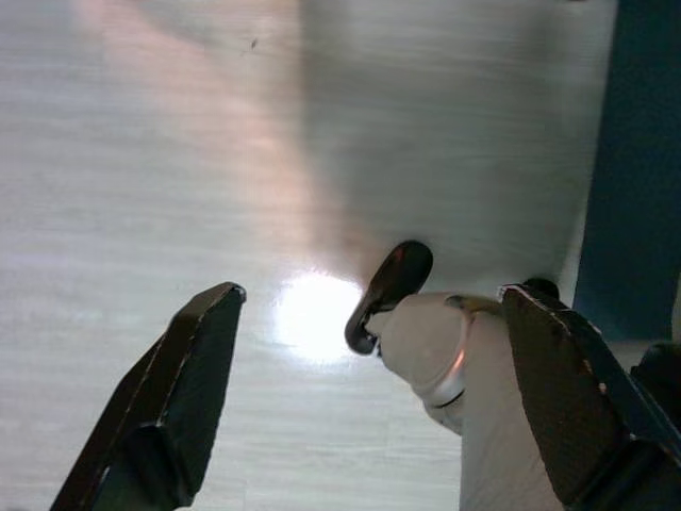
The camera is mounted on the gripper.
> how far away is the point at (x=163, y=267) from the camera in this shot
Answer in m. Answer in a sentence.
The z-distance from the camera to the point at (x=163, y=267) is 0.650m.
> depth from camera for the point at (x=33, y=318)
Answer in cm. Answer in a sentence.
From where the picture was taken, the point at (x=33, y=318) is about 65.0cm away.
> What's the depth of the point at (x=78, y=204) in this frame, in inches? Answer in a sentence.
The point at (x=78, y=204) appears at a camera distance of 25.0in.
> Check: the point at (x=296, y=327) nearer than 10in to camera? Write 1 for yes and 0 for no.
0
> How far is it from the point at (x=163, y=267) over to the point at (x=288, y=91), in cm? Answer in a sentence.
Between the point at (x=163, y=267) and the point at (x=288, y=91), the distance is 32.0cm.
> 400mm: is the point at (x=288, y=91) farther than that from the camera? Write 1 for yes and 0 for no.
1
